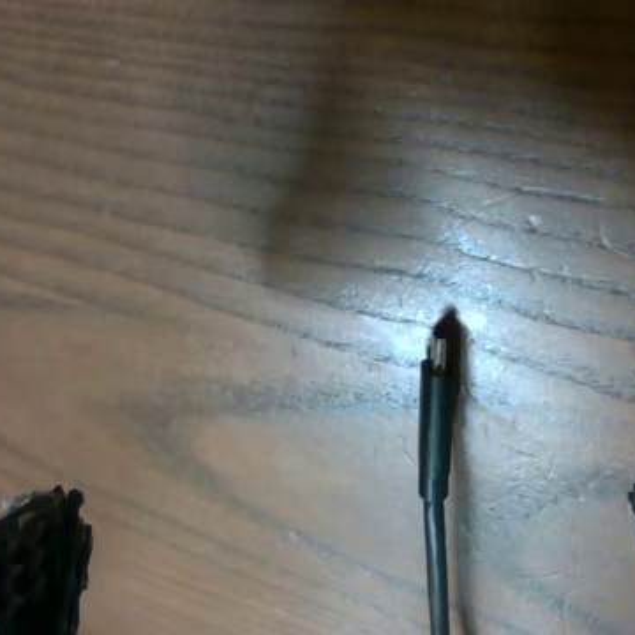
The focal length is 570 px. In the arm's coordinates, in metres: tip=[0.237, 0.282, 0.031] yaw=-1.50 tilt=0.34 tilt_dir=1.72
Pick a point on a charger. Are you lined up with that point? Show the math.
Charger: at (436, 433)
Going straight down, the gripper lands at: (400, 397)
Error right in the image ~ 0.010 m
Error up in the image ~ -0.004 m
Image right, in the arm's axes = (cos(yaw), sin(yaw)) = (cos(-1.50), sin(-1.50)) = (0.071, -0.997)
Image up, in the arm's axes = (-sin(yaw), cos(yaw)) = (0.997, 0.071)
Move = error right * image right + error up * image up = 0.010 * (0.071, -0.997) + (-0.004) * (0.997, 0.071) = (-0.003, -0.010) m
Target = tip + move = (0.237, 0.282) + (-0.003, -0.010) = (0.234, 0.272) m
Length of the move = sqrt((-0.003)**2 + (-0.010)**2) = 0.010 m
Lined up (within 0.02 m)? 0.010 < 0.02, so yes
